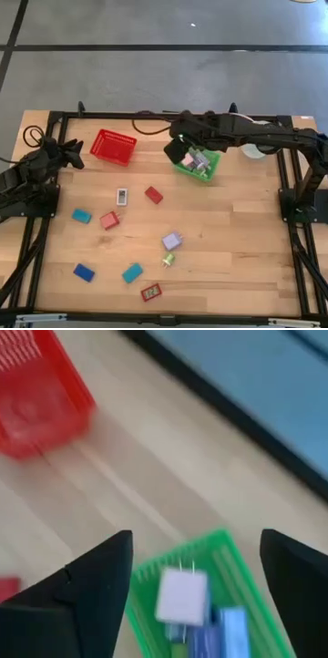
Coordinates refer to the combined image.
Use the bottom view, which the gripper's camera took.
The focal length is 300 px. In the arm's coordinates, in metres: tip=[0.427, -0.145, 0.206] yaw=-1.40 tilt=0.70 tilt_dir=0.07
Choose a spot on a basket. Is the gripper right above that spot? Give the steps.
Basket: pixel (233, 568)
Going straight down, the gripper lands at: (168, 573)
Gap right in the picture ≈ 0.061 m
Gap up in the picture ≈ 0.005 m
Picture right, in the arm's axes = (cos(yaw), sin(yaw)) = (cos(-1.40), sin(-1.40)) = (0.170, -0.985)
Picture up, in the arm's axes = (-sin(yaw), cos(yaw)) = (0.985, 0.170)
Move = gap right * picture right + gap up * picture up = 0.061 * (0.170, -0.985) + 0.005 * (0.985, 0.170) = (0.015, -0.059) m
New position = tip + move = (0.427, -0.145) + (0.015, -0.059) = (0.442, -0.204) m
Distance to move = sqrt(0.015^2 + (-0.059)^2) = 0.061 m
Lined up (within 0.02 m)? 0.061 >= 0.02, so no
